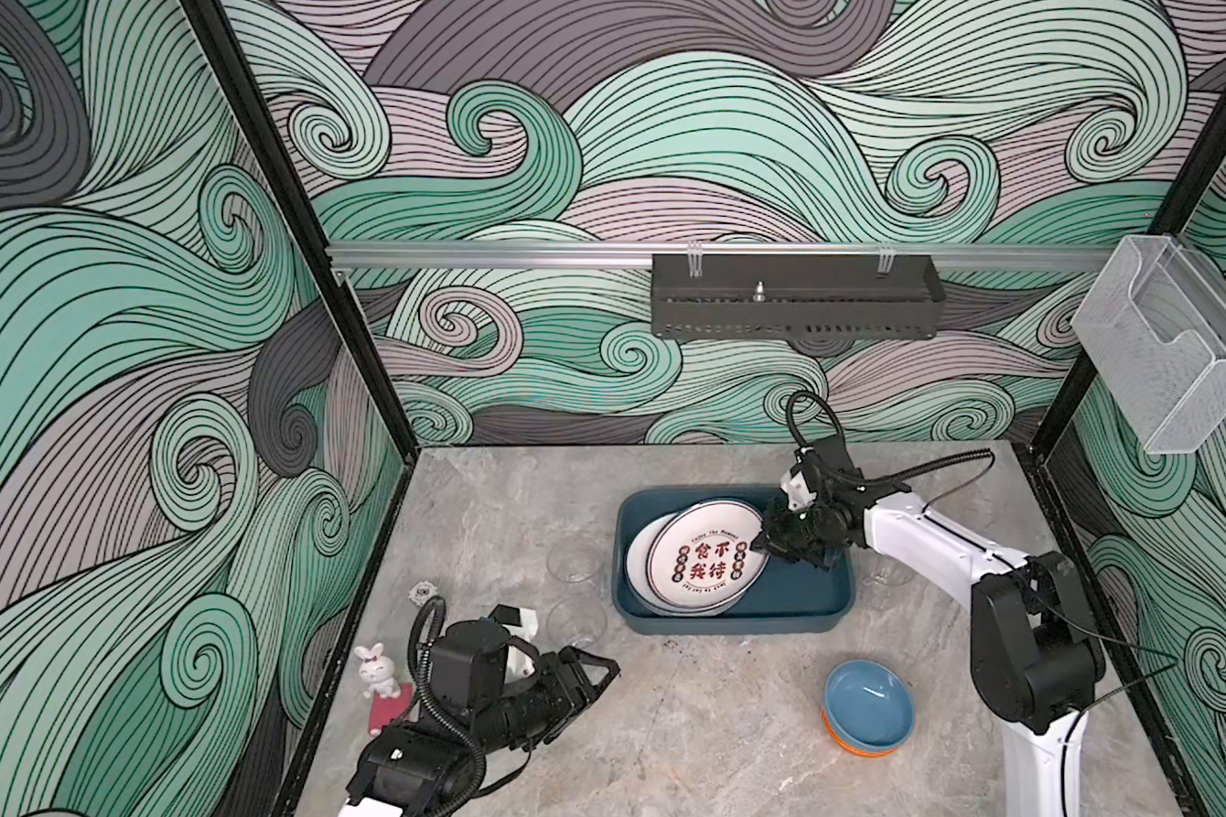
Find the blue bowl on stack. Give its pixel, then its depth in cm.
(867, 704), 86.4 cm
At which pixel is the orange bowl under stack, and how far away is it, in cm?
(877, 754), 84.4 cm
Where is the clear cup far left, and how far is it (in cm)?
(572, 563), 106.2 cm
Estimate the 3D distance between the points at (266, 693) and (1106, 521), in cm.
128.8
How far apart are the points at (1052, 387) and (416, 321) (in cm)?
110.2
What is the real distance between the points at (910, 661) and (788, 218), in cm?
66.6
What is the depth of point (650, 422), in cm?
124.9
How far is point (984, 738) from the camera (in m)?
0.893
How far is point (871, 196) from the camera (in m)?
0.937
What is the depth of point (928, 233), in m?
0.980
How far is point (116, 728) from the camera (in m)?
0.650
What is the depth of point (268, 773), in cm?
87.4
